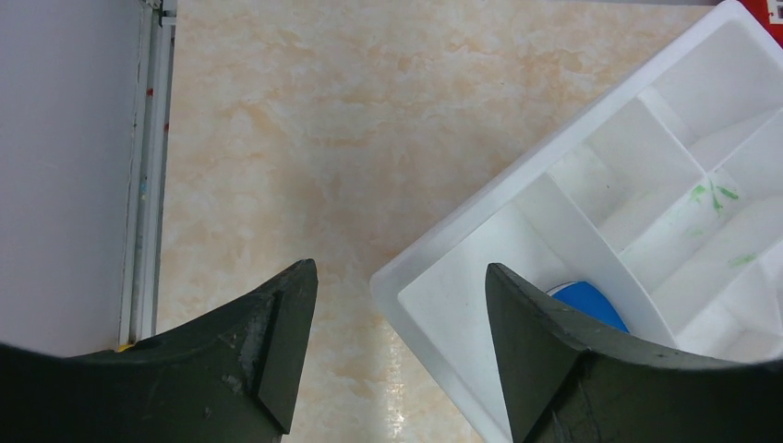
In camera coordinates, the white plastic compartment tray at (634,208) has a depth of 22.1 centimetres.
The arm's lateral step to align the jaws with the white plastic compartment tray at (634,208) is 13.2 centimetres right.
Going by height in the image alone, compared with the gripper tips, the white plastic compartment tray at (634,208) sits higher.
